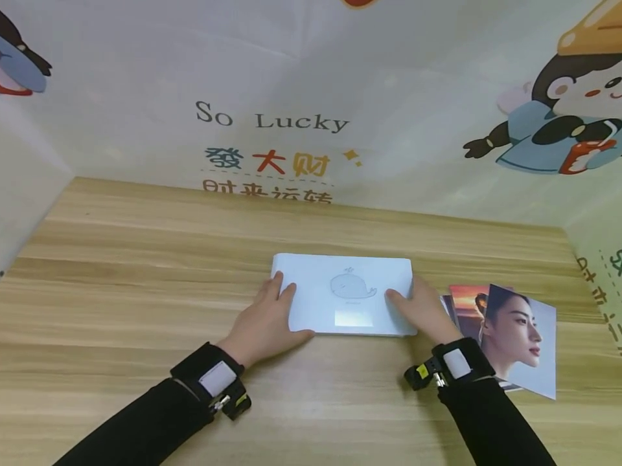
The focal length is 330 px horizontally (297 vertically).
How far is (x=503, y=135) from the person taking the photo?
45.9 centimetres

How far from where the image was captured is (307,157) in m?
0.569

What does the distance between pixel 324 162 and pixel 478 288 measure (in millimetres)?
376

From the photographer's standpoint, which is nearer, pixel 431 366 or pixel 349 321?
pixel 431 366

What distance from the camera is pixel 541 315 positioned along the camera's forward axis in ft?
1.811

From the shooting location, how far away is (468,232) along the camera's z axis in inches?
26.17

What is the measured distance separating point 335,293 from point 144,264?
318 millimetres

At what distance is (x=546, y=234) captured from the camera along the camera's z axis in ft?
2.204

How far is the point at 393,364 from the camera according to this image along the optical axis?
0.498m

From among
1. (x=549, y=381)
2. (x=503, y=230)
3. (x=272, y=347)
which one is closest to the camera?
(x=272, y=347)

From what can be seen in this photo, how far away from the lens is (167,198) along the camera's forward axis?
26.48 inches

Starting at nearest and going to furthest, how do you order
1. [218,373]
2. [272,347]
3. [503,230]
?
[218,373] < [272,347] < [503,230]

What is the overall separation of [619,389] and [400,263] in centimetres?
41.4

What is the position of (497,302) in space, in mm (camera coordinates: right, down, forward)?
(333, 139, 562)

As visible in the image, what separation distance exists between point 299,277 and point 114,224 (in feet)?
1.126

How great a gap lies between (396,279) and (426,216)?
20.6cm

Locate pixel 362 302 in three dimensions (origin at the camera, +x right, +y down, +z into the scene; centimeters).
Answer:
(8.3, 12.4, 53.1)

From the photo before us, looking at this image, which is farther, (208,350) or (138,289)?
(138,289)

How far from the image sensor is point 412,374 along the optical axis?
438 mm

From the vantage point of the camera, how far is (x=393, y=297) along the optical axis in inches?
19.67

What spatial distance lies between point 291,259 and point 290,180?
0.168 meters

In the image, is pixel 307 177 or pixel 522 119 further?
pixel 307 177

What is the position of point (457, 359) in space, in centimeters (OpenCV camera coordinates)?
(17.4, 16.9, 38.1)
